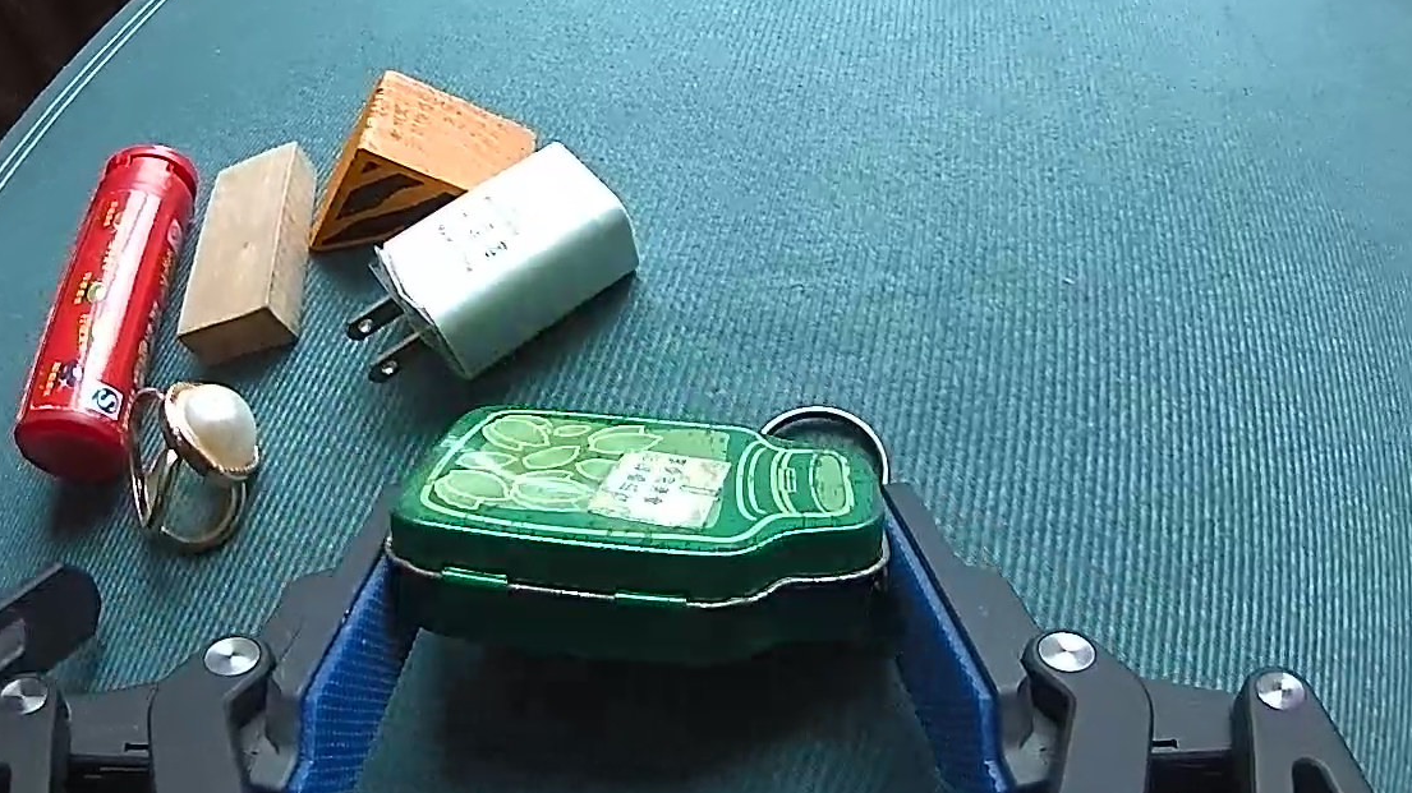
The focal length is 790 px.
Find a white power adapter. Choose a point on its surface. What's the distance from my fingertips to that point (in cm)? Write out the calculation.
Where the fingertips would meet: at (661, 507), depth ≈ 12.9 cm
White power adapter: at (496, 264), depth ≈ 14.1 cm
Forward = object depth - fingertip depth = 14.1 - 12.9 = 1.2 cm
Right of the fingertips ≈ -3.0 cm
Down from the fingertips ≈ -4.1 cm
Total distance = √(forward² + right² + down²) = √(1.2² + (-3.0)² + (-4.1)²) = 5.2 cm
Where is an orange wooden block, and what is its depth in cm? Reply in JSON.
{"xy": [418, 144], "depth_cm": 16.8}
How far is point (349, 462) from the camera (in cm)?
14.5
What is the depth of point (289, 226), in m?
0.18
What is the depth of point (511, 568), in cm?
9.4
